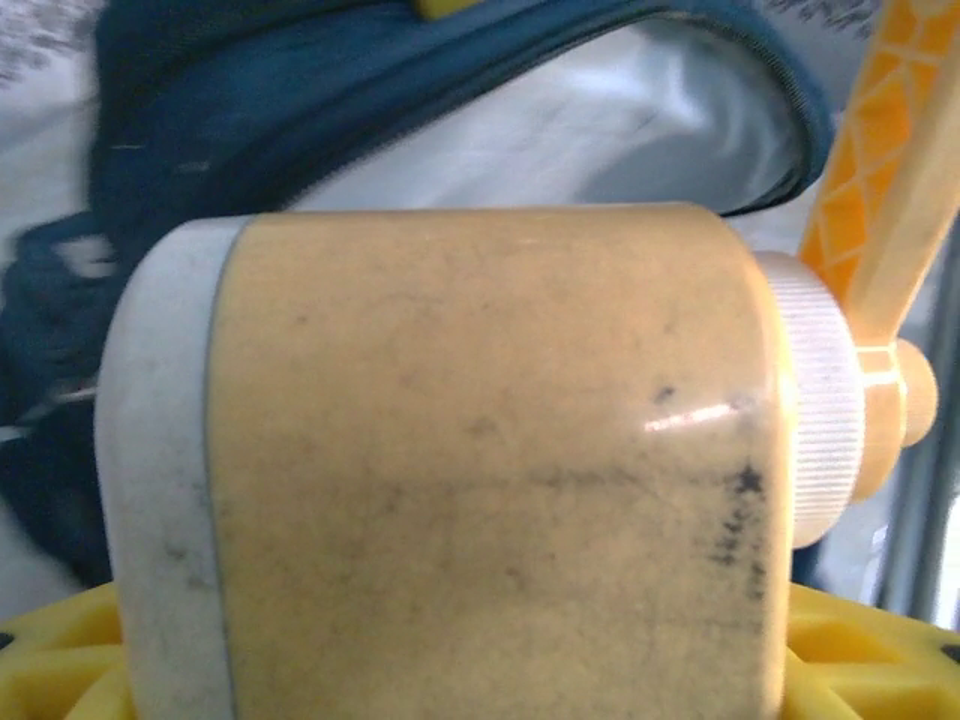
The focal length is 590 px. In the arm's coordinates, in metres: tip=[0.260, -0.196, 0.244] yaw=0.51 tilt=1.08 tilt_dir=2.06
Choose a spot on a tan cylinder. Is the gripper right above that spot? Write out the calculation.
Tan cylinder: pixel (480, 450)
Spot straight below the gripper: (475, 580)
Error right in the image ≈ -0.003 m
Error up in the image ≈ -0.005 m (measured in the arm's xy plane; from this camera angle, the point appears above the landing spot)
Image right, in the arm's axes = (cos(yaw), sin(yaw)) = (cos(0.51), sin(0.51)) = (0.873, 0.488)
Image up, in the arm's axes = (-sin(yaw), cos(yaw)) = (-0.488, 0.873)
Move = error right · image right + error up · image up = -0.003 · (0.873, 0.488) + (-0.005) · (-0.488, 0.873) = (0.000, -0.006) m
New position = tip + move = (0.260, -0.196) + (0.000, -0.006) = (0.260, -0.202) m
Distance to move = √(0.000² + (-0.006)²) = 0.006 m
Lined up (within 0.02 m)? 0.006 < 0.02, so yes
